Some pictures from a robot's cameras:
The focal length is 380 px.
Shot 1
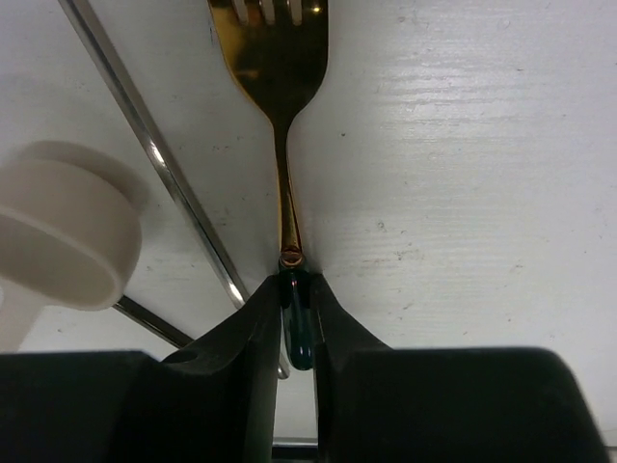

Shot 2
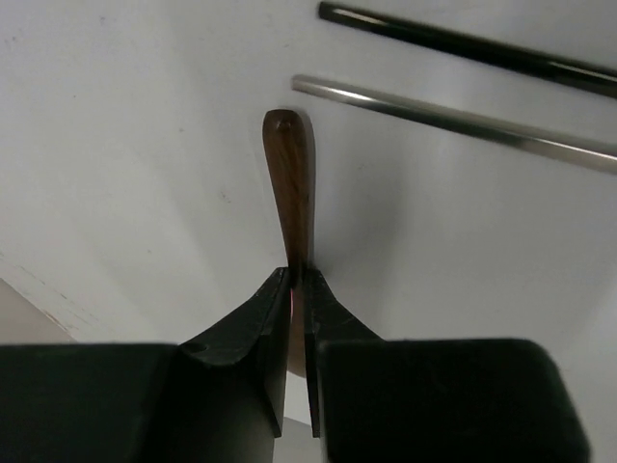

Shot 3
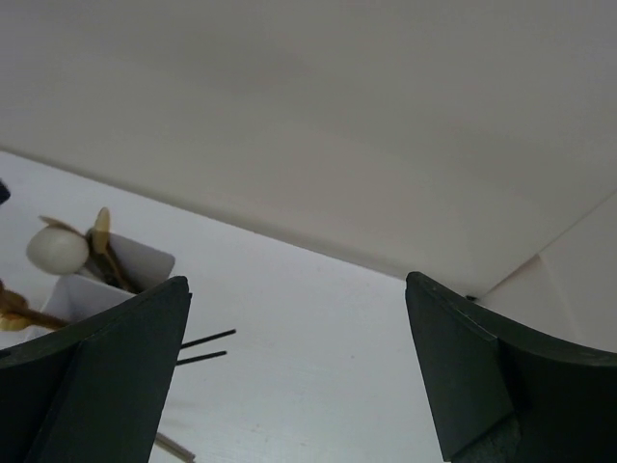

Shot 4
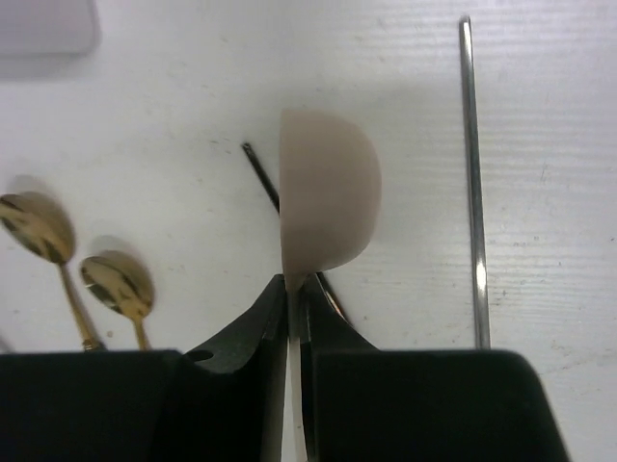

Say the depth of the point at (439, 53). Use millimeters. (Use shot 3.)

410 millimeters

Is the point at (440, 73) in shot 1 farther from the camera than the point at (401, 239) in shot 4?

no

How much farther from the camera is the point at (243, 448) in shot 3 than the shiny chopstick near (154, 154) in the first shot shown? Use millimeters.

313 millimeters

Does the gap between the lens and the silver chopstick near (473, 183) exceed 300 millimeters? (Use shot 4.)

no

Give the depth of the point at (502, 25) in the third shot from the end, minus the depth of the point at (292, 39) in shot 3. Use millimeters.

-343 millimeters

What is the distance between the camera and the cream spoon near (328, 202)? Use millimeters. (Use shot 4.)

159 millimeters

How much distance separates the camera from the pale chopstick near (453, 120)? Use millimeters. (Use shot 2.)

86 millimeters

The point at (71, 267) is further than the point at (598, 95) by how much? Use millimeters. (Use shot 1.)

26 millimeters

